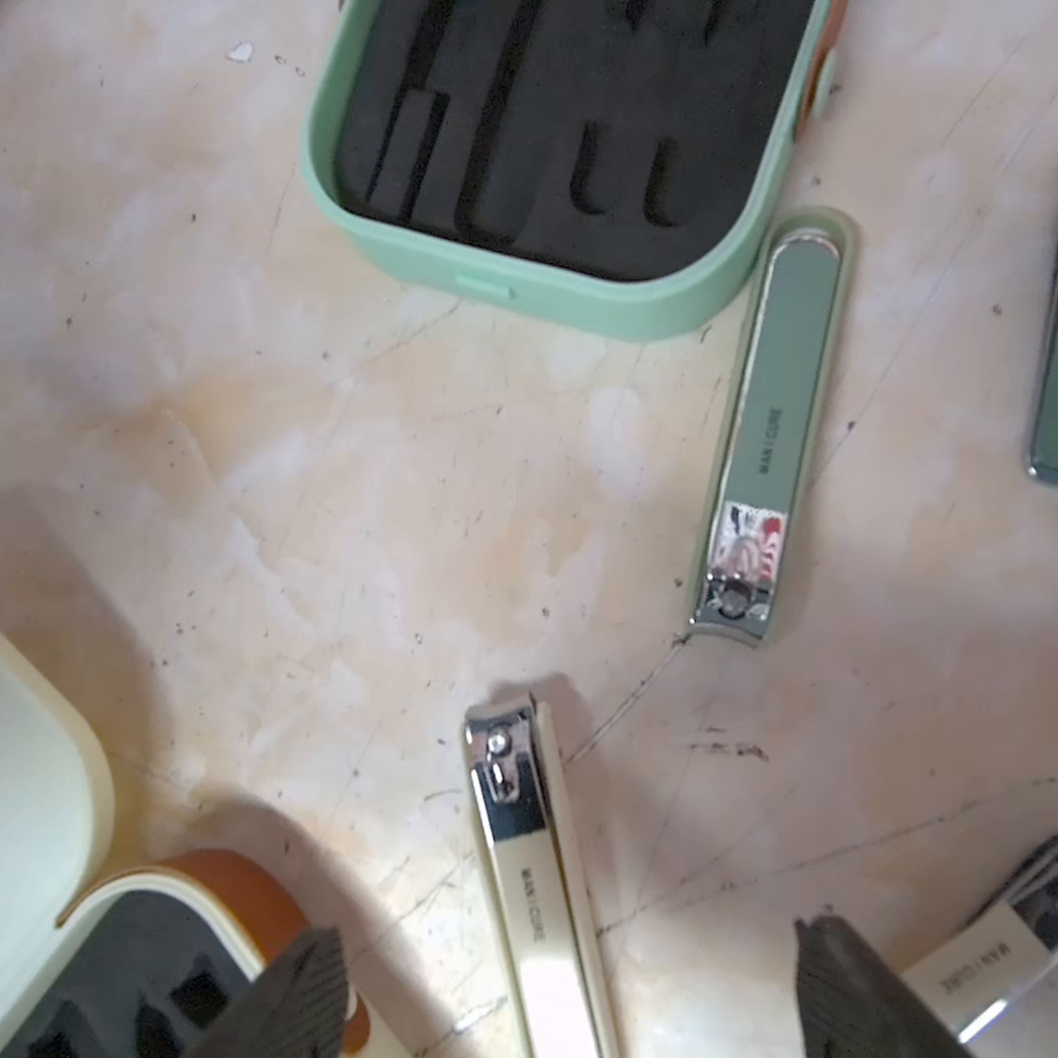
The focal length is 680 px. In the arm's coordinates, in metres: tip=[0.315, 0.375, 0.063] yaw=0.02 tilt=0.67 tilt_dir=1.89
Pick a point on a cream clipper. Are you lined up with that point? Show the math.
Cream clipper: pixel (547, 947)
Going straight down, the gripper lands at: (611, 903)
Error right in the image ≈ -0.012 m
Error up in the image ≈ -0.009 m
Image right, in the arm's axes = (cos(yaw), sin(yaw)) = (cos(0.02), sin(0.02)) = (1.000, 0.020)
Image up, in the arm's axes = (-sin(yaw), cos(yaw)) = (-0.020, 1.000)
Move = error right · image right + error up · image up = -0.012 · (1.000, 0.020) + (-0.009) · (-0.020, 1.000) = (-0.012, -0.009) m
Target = tip + move = (0.315, 0.375) + (-0.012, -0.009) = (0.303, 0.366) m
Distance to move = √((-0.012)² + (-0.009)²) = 0.015 m
Lined up (within 0.02 m)? 0.015 < 0.02, so yes
